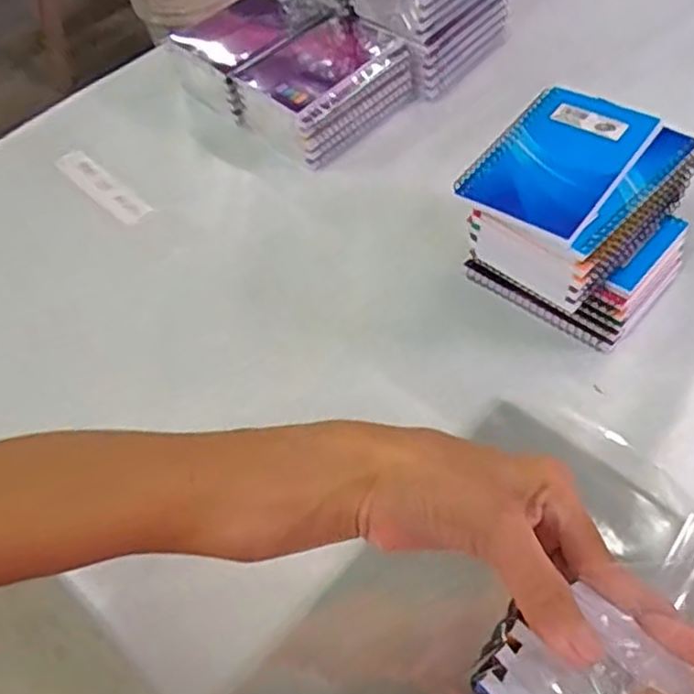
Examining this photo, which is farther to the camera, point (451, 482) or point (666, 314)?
point (666, 314)

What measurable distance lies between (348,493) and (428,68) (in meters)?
0.50

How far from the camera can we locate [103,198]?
66.4 cm

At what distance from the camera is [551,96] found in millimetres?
488

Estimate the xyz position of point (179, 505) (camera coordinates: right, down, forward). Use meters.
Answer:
(-0.068, 0.067, 0.309)

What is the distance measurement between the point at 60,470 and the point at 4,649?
118.9cm

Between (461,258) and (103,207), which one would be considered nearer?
(461,258)

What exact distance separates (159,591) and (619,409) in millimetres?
316

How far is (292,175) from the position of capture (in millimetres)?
637

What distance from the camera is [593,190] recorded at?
17.03 inches

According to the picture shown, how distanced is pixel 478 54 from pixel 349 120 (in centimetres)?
16.7

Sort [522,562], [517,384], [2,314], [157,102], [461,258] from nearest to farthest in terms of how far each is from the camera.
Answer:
1. [522,562]
2. [517,384]
3. [461,258]
4. [2,314]
5. [157,102]

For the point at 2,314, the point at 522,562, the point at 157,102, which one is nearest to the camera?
the point at 522,562

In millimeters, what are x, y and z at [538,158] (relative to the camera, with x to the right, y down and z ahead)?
(127, -123, 454)

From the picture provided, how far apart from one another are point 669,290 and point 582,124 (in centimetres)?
14.6

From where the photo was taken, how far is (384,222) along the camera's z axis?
589mm

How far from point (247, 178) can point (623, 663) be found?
50.9cm

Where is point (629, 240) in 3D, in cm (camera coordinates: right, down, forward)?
(19.1, -7.2, 46.2)

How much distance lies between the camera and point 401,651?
49.1 cm

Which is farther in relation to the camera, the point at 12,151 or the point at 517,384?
the point at 12,151

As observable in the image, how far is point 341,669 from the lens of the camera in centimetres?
49.0

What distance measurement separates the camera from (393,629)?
1.644 feet

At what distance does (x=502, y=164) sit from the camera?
45.0 cm
